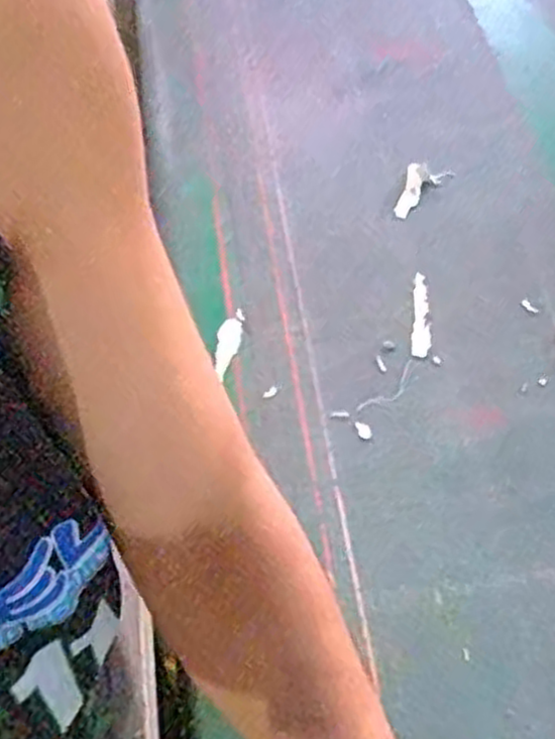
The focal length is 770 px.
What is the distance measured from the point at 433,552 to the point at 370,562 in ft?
0.154

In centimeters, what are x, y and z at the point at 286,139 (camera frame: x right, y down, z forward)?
(1.0, -23.6, 78.6)

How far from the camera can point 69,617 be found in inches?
14.99

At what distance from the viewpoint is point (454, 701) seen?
1.669 ft

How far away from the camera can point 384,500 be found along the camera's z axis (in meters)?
0.581

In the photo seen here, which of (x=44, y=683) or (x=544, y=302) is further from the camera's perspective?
(x=544, y=302)

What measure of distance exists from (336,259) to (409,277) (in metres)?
0.069

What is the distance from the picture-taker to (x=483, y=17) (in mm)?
842

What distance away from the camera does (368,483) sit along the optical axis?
58.9 cm

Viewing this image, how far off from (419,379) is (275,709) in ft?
1.008

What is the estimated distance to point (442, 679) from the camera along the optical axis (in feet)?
1.697

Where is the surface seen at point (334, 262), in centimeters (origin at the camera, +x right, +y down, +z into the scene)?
(5.3, -9.8, 69.8)

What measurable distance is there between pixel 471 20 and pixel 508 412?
0.495 metres

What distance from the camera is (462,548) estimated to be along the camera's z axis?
558 mm

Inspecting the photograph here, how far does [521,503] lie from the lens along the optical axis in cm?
57.2

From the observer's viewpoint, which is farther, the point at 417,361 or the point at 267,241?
the point at 267,241

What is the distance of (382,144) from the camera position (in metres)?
0.781

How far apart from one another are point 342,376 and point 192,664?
285 mm

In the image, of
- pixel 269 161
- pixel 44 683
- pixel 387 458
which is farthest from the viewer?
pixel 269 161

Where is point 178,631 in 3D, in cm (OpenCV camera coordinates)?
(-5.0, 13.5, 40.7)

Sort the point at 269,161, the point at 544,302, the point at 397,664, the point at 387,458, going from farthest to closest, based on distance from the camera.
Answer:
the point at 269,161 → the point at 544,302 → the point at 387,458 → the point at 397,664

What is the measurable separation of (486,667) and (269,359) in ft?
0.949

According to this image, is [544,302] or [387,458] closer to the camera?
[387,458]
